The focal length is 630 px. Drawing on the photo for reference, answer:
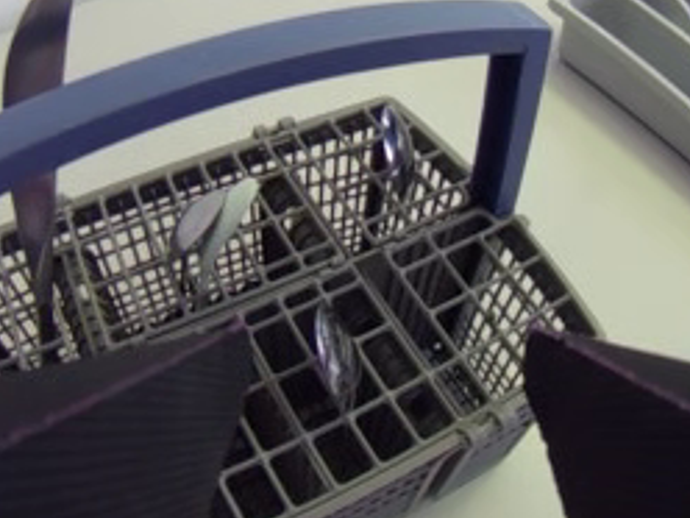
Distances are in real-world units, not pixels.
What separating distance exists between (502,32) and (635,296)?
0.261m

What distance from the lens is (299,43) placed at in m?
0.136

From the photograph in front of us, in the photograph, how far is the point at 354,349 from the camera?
0.651 feet

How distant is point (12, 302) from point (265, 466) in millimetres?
106

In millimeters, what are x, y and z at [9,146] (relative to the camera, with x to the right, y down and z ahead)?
(-69, -21, 115)

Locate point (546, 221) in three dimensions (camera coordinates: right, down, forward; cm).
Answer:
(13.2, -2.3, 39.9)

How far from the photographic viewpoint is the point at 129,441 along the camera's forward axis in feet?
0.230

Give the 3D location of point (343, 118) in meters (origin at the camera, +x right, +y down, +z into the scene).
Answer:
(-0.001, -0.060, 0.267)

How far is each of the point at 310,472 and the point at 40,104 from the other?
0.409 ft

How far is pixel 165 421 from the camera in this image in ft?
0.259

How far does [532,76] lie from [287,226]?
10.4 cm

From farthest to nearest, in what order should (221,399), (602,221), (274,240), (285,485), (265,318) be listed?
(602,221)
(274,240)
(265,318)
(285,485)
(221,399)

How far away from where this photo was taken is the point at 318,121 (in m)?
0.263

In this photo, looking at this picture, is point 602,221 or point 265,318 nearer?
point 265,318

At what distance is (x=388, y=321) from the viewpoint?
0.207 m

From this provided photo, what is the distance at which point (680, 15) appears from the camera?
509 mm

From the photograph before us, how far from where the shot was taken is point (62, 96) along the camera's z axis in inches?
4.81

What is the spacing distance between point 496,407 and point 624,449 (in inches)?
4.74

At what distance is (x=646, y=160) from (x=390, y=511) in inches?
13.36

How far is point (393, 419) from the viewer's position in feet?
0.617

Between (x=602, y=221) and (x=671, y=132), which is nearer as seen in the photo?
(x=602, y=221)

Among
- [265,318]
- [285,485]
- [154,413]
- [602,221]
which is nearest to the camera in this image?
[154,413]

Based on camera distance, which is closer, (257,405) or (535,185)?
(257,405)
